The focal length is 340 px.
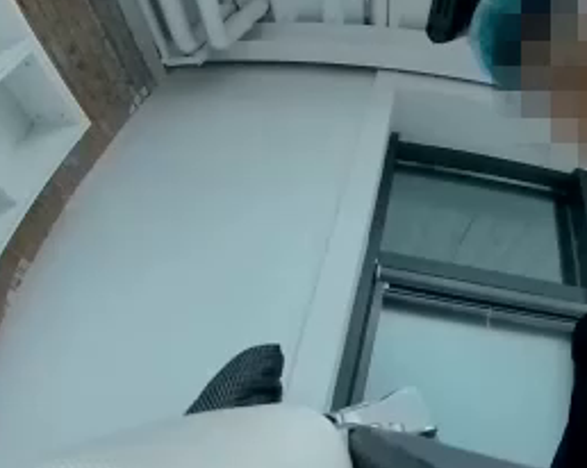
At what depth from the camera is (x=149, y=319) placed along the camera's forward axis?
0.939m

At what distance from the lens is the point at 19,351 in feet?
3.111

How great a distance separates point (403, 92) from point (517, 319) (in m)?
1.022

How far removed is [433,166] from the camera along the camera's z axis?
1.582 m

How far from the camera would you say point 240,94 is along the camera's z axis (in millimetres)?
1488

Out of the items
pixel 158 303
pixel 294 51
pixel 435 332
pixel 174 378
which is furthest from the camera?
pixel 294 51

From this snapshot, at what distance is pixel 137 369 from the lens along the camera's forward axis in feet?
2.827

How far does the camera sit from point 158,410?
79.3cm

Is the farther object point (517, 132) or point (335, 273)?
point (517, 132)

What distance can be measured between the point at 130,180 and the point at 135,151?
0.565ft

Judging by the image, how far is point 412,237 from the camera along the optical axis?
143.8cm

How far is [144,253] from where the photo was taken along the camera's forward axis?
3.515ft

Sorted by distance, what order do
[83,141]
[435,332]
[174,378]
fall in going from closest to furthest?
[174,378]
[435,332]
[83,141]

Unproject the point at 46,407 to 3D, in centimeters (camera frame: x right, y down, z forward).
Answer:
(-73.7, 48.7, 83.5)

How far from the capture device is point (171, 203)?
117.2 centimetres

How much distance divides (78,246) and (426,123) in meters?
1.488

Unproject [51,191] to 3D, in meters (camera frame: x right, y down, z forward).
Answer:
(-0.916, -0.171, 1.189)

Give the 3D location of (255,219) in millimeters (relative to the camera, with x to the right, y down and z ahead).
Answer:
(-118, -47, 1081)

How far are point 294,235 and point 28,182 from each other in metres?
0.774

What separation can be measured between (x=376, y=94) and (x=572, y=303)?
110.9cm

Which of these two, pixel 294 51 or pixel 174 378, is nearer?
pixel 174 378

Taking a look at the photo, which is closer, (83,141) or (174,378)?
(174,378)

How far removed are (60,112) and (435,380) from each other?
1.454 m
